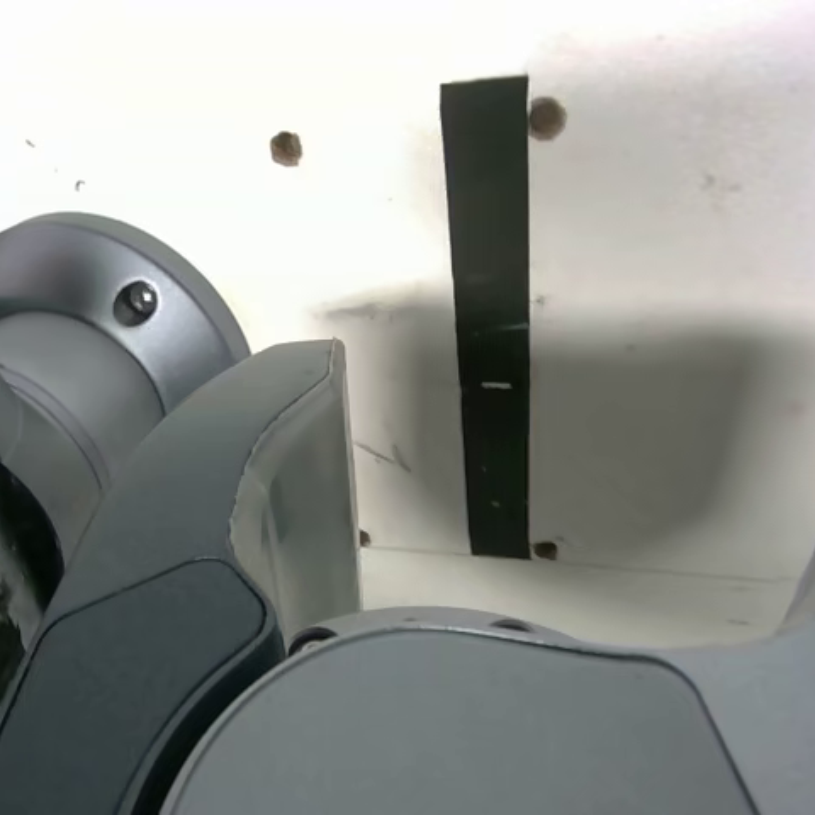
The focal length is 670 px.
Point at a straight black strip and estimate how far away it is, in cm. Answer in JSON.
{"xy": [484, 114], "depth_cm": 15.5}
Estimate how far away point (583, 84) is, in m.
0.147
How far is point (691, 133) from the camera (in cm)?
14.6
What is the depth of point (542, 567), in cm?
22.5
